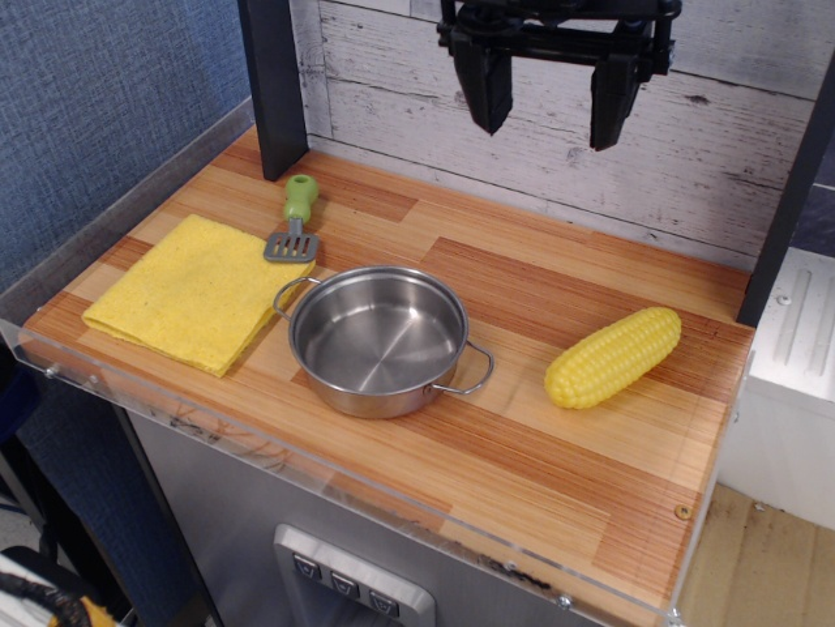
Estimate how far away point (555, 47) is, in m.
0.33
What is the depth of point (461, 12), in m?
0.34
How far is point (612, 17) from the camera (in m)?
0.30
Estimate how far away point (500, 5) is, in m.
0.32
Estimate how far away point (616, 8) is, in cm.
30.2
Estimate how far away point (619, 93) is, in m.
0.32
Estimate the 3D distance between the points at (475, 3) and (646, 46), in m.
0.07
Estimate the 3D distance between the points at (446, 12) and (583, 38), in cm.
6.0
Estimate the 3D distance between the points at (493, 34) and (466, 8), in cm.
1.7
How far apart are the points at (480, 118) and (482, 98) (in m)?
0.01
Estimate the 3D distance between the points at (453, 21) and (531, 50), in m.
0.04
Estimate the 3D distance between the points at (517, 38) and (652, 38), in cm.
5.6
